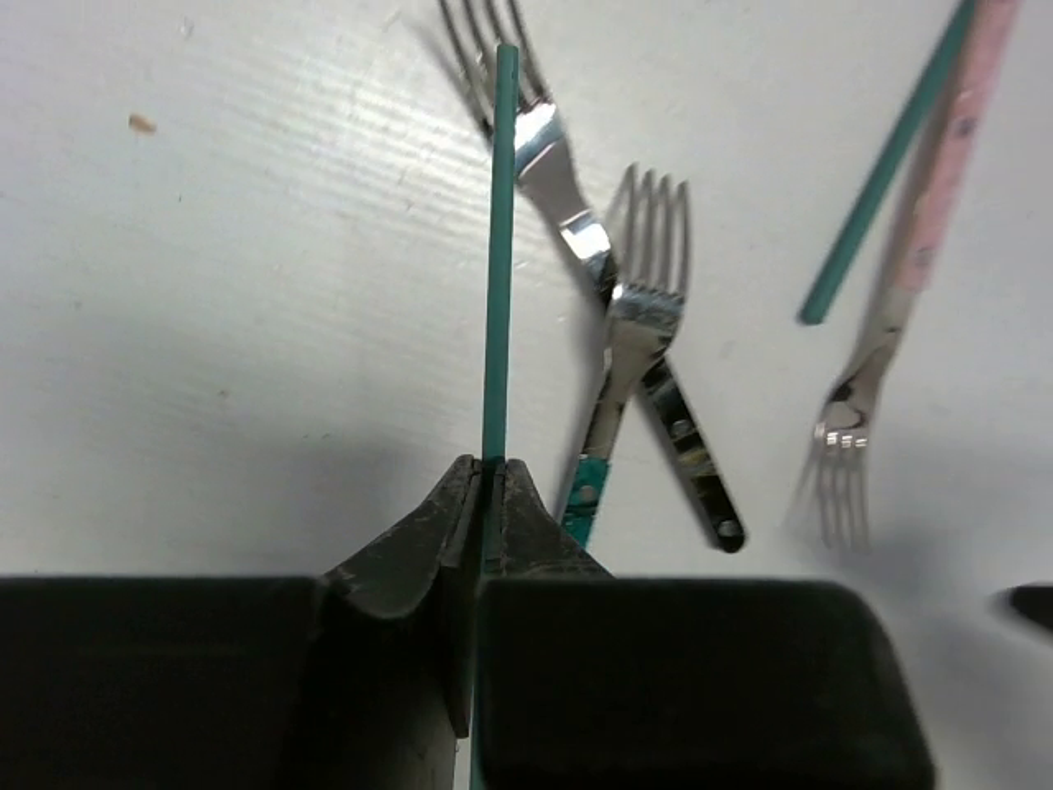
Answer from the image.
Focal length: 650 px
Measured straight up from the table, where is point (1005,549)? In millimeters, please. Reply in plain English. It's 0mm up.
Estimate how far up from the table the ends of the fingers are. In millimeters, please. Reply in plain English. The drop is 70mm.
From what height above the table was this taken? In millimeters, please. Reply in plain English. It's 211mm up.
